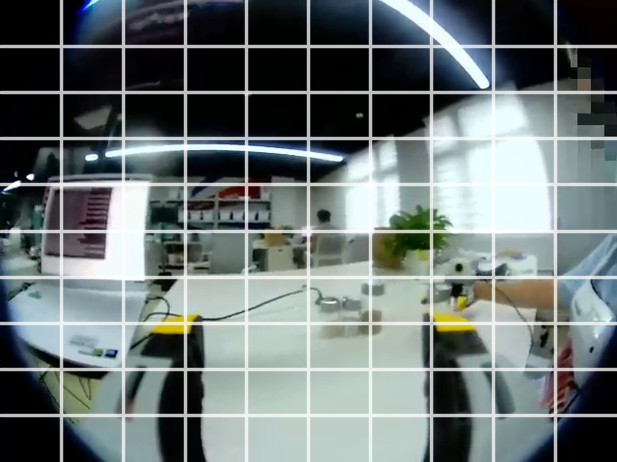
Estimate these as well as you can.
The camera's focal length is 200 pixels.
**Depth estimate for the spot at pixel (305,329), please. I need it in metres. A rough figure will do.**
0.4 meters.

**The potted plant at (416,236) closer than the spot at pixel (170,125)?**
Yes.

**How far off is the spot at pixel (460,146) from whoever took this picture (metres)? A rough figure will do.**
2.0 meters.

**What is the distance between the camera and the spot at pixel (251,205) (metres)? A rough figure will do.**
5.1 meters.

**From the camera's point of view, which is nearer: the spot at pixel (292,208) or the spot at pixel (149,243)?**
The spot at pixel (149,243).

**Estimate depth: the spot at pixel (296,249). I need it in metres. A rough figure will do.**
3.3 meters.

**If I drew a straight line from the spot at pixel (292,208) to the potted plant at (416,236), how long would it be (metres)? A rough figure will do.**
4.8 meters.

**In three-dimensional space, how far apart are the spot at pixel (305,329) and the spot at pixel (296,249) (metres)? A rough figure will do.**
2.9 meters.

